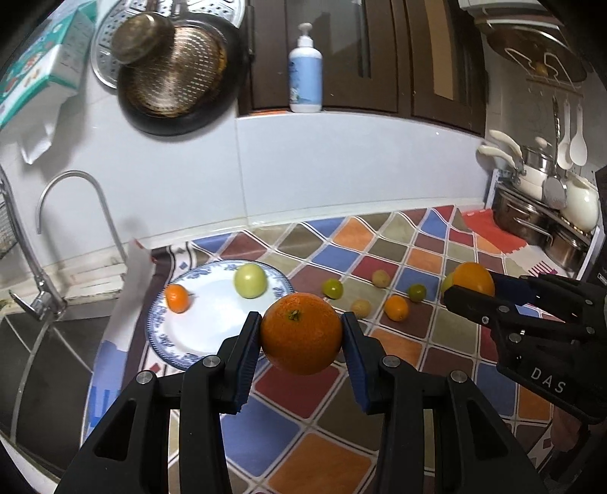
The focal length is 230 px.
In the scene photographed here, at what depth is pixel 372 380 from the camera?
0.07 meters

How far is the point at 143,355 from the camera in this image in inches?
9.25

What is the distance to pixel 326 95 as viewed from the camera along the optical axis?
39.3 centimetres

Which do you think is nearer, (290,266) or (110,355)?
(110,355)

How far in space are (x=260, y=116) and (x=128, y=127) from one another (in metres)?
0.23

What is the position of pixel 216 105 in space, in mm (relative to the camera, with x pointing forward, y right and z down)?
(285, -129, -233)

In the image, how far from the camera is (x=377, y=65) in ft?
1.20

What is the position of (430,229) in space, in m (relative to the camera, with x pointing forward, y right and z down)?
(0.481, 0.301, -0.067)

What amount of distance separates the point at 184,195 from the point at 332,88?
0.36 m

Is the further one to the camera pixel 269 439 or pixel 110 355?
pixel 110 355

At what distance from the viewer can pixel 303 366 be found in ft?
0.31

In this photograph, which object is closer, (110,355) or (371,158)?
(110,355)

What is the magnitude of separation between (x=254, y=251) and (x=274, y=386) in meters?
0.26

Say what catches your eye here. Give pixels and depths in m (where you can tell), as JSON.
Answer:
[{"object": "soap bottle", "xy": [305, 72], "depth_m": 0.310}, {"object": "green apple", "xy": [249, 280], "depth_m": 0.311}, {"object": "curved tap", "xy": [100, 190]}, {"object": "small tangerine", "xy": [178, 298], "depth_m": 0.285}, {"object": "blue-rimmed plate", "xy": [190, 334], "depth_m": 0.266}]

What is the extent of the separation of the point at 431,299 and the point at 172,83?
50.3cm

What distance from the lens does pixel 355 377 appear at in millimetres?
81

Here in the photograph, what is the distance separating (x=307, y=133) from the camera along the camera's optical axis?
36.9cm

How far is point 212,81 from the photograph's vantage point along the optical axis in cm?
24.7
